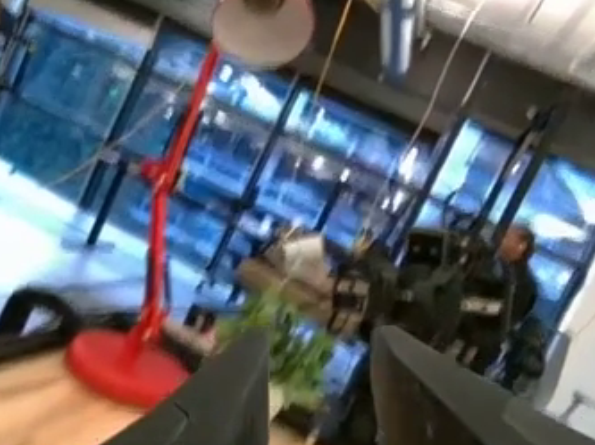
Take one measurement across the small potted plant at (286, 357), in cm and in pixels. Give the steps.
Physical span ≈ 14.9 cm
Edges: (247, 302), (320, 403)
Apparent span = √((320 − 247)² + (403 − 302)²) = 125 px
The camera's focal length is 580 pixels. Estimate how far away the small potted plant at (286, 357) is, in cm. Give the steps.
Depth = focal length × physical span / apparent span = 580 × 14.9 / 125 = 69.1 cm
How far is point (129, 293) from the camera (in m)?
4.26
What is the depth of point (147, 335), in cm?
68.0
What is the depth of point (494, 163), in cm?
473.6
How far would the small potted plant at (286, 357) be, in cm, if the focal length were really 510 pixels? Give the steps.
Depth = focal length × physical span / apparent span = 510 × 14.9 / 125 = 60.8 cm
